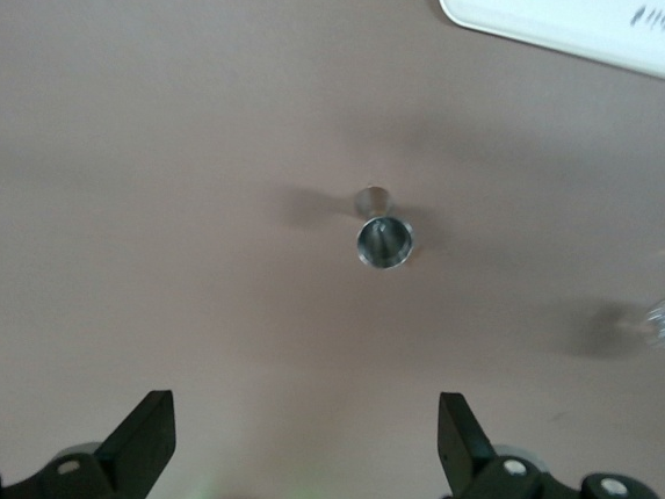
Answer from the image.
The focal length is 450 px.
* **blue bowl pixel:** No blue bowl in this image.
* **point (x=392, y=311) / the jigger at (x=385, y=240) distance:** 16.5 cm.
